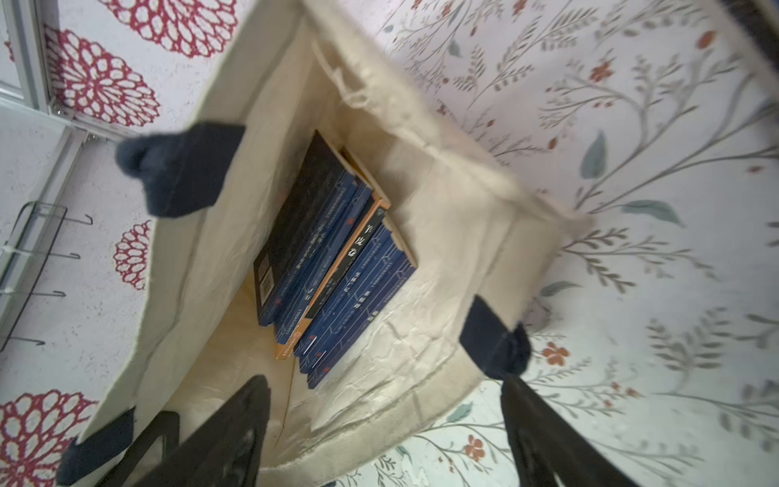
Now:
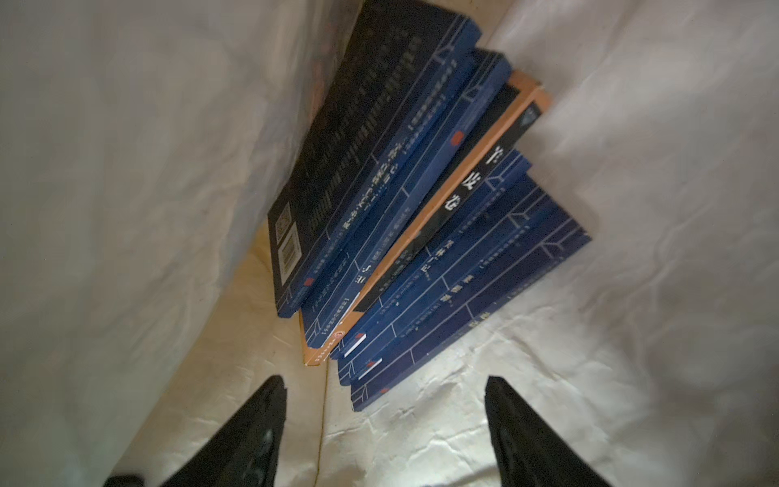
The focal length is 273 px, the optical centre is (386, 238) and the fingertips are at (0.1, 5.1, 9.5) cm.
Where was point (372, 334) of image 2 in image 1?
[319, 335]
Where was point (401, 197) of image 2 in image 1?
[326, 250]
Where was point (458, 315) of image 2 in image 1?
[363, 315]
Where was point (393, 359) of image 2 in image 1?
[331, 349]
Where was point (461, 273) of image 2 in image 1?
[362, 290]
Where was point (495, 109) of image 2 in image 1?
[366, 207]
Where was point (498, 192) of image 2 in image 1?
[377, 246]
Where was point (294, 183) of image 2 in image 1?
[271, 241]
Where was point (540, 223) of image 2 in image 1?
[396, 261]
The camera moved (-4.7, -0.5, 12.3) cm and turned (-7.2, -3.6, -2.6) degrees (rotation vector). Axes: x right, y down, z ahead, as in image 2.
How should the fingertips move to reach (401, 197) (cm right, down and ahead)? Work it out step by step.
In image 1: (326, 250)
Lens distortion: small
With the camera's turn undone = (326, 250) rotated by (7.2, 3.6, 2.6) degrees = (344, 213)
Shift in x = 344 − 401 = -57 px
Pixels from centre = 344 − 386 = -42 px
Depth = (focal length × move right − pixels from centre × move ahead) / shift = (273 × (-4.7) − (-42) × 12.3) / (-57) = (-1283.1 − (-516.6)) / (-57) = -766.5 / (-57) = 13.4 cm
Right of the camera = (x − centre x) × depth / focal length = (401 − 386) × 13.4 / 273 = 0.7 cm
Down from the camera = (y − centre y) × depth / focal length = (197 − 238) × 13.4 / 273 = -2.0 cm
Offset = (right, down, depth) − fingertips = (0.7, -2.0, 13.4) − (0.1, 5.1, 9.5) = (0.6, -7.1, 3.9) cm
Between the fingers? no
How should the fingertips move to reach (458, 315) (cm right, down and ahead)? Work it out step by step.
In image 1: (363, 315)
Lens distortion: small
With the camera's turn undone = (363, 315) rotated by (7.2, 3.6, 2.6) degrees = (378, 278)
Shift in x = 378 − 458 = -80 px
Pixels from centre = 378 − 386 = -8 px
Depth = (focal length × move right − pixels from centre × move ahead) / shift = (273 × (-4.7) − (-8) × 12.3) / (-80) = (-1283.1 − (-98.4)) / (-80) = -1184.7 / (-80) = 14.8 cm
Right of the camera ≈ 3.9 cm
Down from the camera ≈ 3.9 cm
Offset = (right, down, depth) − fingertips = (3.9, 3.9, 14.8) − (0.1, 5.1, 9.5) = (3.8, -1.2, 5.3) cm
Between the fingers? no
